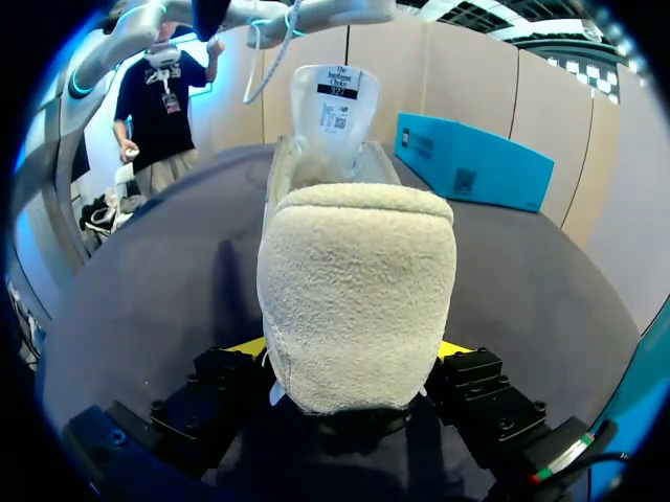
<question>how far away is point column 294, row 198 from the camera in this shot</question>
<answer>around 6.1 cm</answer>
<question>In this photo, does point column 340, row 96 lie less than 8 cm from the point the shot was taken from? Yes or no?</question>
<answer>no</answer>
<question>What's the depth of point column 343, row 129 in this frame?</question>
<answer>around 14.5 cm</answer>
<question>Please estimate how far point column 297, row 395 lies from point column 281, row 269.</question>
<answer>around 4.5 cm</answer>
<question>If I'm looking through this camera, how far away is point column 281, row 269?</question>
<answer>around 6.2 cm</answer>
